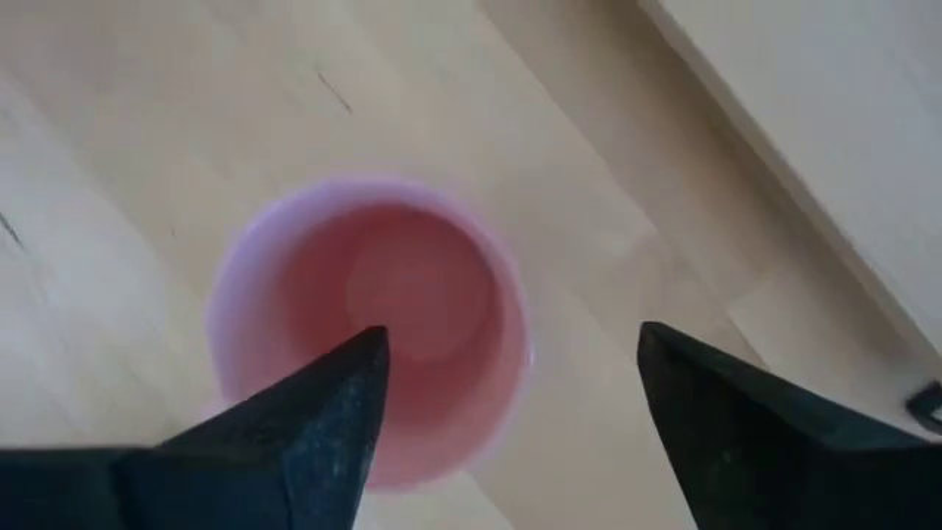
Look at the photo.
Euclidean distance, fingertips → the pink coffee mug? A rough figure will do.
roughly 11 cm
